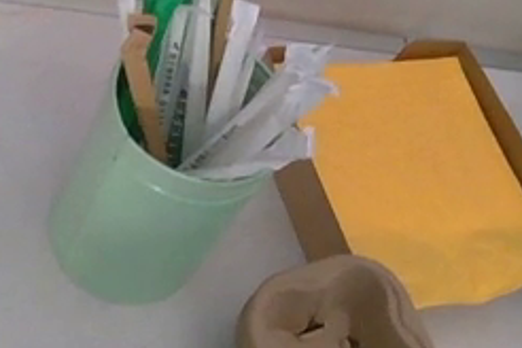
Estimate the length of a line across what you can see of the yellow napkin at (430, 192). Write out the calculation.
Real span ≈ 21.2 cm
Edges: (342, 65), (501, 293)
Apparent span = √((501 - 342)² + (293 - 65)²) = 278 px
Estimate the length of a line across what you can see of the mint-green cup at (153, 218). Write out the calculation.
Real span ≈ 9.2 cm
Edges: (73, 173), (210, 250)
Apparent span = √((210 - 73)² + (250 - 173)²) = 157 px
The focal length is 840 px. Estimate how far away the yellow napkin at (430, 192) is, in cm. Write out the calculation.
Distance from the camera = focal length · real span / apparent span = 840 · 21.2 / 278 = 64.1 cm
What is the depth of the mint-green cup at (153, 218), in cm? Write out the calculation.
Distance from the camera = focal length · real span / apparent span = 840 · 9.2 / 157 = 49.2 cm
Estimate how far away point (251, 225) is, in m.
0.61
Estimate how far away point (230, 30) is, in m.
0.41
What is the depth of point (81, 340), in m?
0.51
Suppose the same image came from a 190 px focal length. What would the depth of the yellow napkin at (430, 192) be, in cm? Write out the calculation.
Distance from the camera = focal length · real span / apparent span = 190 · 21.2 / 278 = 14.5 cm
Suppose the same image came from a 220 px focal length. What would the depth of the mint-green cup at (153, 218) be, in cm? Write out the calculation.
Distance from the camera = focal length · real span / apparent span = 220 · 9.2 / 157 = 12.9 cm
